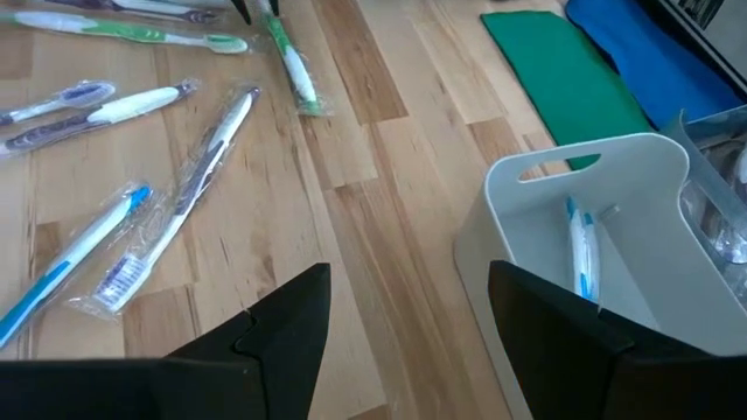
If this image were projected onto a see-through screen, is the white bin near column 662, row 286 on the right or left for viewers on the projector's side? Right
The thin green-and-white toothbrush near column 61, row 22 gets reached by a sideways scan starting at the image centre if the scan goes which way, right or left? Left
